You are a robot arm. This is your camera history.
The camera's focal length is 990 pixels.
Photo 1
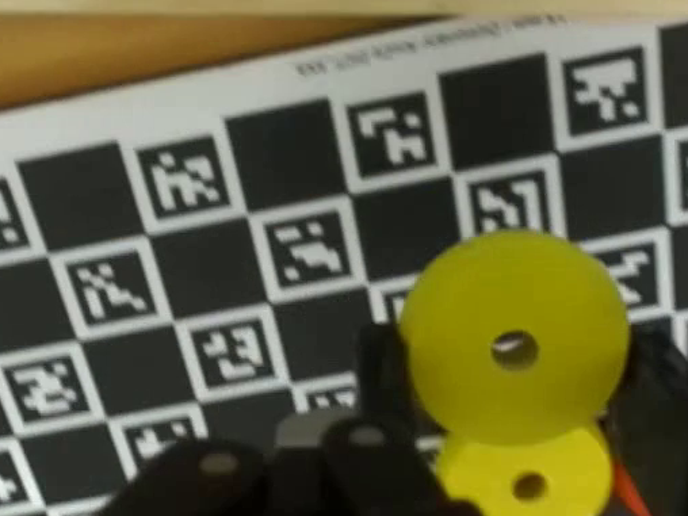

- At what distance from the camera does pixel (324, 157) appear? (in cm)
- Roughly 18.6 cm
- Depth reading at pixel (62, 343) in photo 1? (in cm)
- Roughly 20.1 cm
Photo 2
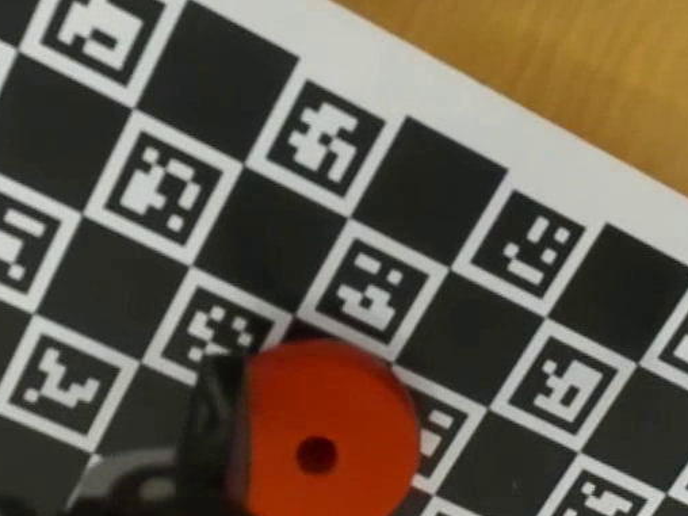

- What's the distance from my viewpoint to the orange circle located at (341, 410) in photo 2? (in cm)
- Roughly 16.8 cm
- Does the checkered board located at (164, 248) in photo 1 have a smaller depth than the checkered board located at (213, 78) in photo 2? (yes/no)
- No
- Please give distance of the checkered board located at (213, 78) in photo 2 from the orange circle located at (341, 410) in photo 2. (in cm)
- Roughly 5.9 cm
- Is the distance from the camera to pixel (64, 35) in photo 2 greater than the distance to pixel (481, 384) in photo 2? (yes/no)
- No
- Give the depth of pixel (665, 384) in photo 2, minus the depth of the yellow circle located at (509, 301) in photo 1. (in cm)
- 2.7 cm
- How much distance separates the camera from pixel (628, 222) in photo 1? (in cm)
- Roughly 19.4 cm
